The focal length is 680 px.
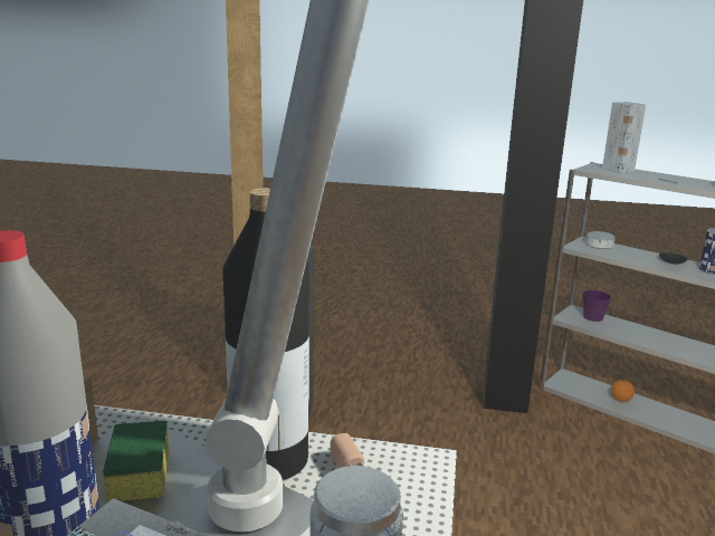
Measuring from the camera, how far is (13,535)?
551 mm

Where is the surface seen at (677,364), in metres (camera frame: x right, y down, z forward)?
(1.180, 0.356, 2.489)

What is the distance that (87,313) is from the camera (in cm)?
275.7

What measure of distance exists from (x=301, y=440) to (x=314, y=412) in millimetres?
1400

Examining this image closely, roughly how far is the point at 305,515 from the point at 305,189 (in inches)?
13.48

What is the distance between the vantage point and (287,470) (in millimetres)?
733

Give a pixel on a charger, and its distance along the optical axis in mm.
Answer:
(345, 451), 738 mm

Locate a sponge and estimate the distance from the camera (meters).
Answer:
[136, 461], 0.694 meters

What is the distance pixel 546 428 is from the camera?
2.067 meters

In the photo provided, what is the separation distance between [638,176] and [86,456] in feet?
5.856

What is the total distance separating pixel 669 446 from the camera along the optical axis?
1.998 m

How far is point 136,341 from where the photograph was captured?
2.534 m

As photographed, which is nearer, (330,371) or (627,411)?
(627,411)

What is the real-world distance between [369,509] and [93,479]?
0.843ft

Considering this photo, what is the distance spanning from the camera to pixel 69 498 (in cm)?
56.1

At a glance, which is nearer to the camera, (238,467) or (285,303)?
(285,303)

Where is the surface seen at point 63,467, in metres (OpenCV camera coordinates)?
(-0.239, 0.162, 0.549)

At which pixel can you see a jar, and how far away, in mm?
(356, 504), 505 mm

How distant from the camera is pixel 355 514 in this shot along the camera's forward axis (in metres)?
0.494

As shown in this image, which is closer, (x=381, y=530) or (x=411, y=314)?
(x=381, y=530)
